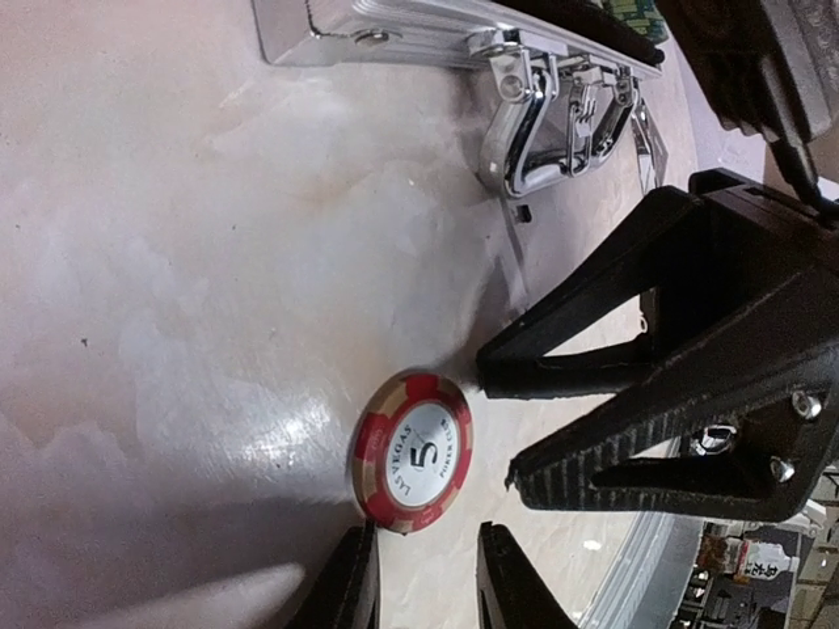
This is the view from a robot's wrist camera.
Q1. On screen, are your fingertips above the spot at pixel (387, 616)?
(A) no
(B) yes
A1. B

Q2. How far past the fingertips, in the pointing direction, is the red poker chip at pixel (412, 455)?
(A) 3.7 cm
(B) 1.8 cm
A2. B

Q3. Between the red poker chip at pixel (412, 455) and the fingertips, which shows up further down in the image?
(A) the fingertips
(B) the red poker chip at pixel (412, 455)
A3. A

